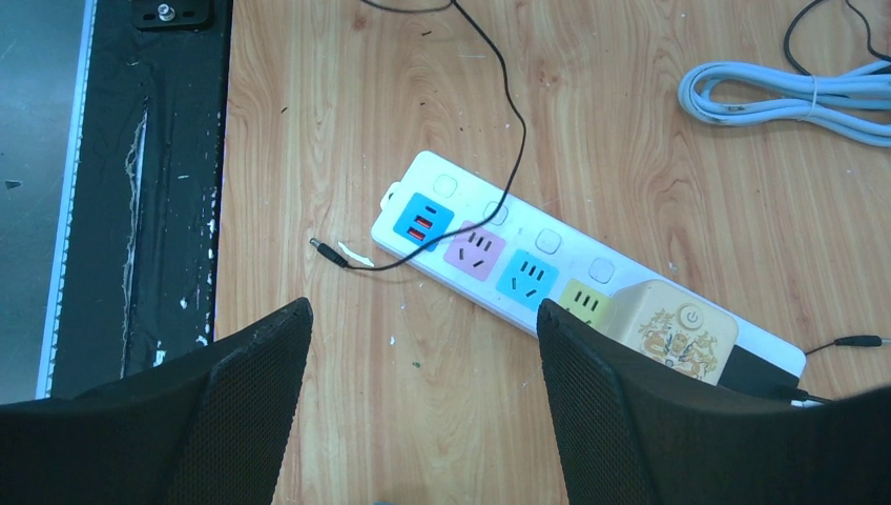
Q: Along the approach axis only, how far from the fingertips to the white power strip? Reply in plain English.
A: Only counting the approach direction, the white power strip is forward of the fingertip plane by 159 mm.
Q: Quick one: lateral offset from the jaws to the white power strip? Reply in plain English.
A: The lateral shift required before the jaws line up with the white power strip is 5 mm to the right.
